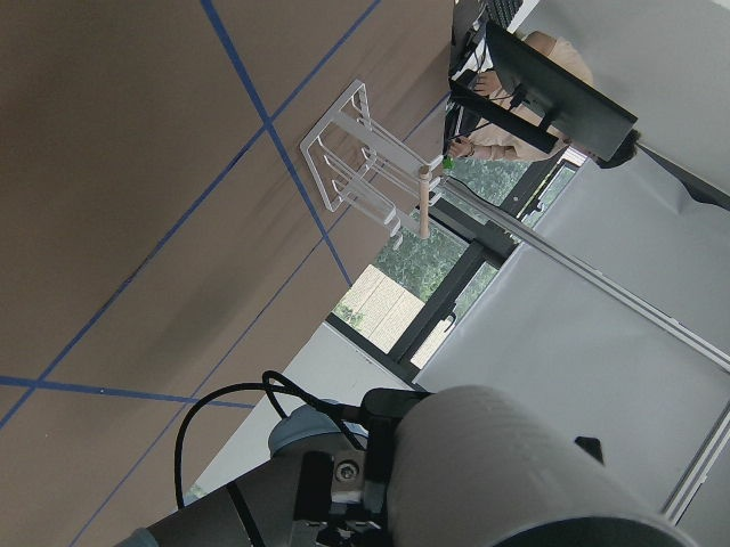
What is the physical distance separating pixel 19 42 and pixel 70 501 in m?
0.72

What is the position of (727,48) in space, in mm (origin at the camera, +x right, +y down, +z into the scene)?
(1402, -886, 2040)

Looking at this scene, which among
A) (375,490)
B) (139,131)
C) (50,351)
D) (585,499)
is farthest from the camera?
(50,351)

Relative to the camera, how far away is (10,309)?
1.592 ft

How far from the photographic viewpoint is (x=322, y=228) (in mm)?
993

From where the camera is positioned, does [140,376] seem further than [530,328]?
No

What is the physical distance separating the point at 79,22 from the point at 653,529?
0.45 meters

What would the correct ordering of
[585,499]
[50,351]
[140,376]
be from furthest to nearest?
[140,376]
[50,351]
[585,499]

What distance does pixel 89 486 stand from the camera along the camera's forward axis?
2.746 feet

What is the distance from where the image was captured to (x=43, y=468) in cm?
69.6

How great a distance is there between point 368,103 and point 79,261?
0.50 m

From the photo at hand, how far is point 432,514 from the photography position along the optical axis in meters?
0.16

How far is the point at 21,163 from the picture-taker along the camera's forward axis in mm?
407

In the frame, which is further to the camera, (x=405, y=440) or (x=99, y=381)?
(x=99, y=381)

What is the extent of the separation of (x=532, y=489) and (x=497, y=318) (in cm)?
256.8

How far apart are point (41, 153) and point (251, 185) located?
302 mm

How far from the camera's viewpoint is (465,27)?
1.07 m

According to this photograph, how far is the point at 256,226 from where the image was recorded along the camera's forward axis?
77.7 centimetres

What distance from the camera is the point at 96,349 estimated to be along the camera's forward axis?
634mm

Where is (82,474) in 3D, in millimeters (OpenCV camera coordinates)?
(-427, 299, 798)

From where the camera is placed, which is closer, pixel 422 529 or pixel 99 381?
pixel 422 529

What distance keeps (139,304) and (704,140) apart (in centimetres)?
273.7

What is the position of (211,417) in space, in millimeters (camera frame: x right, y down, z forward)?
(-324, 297, 1117)
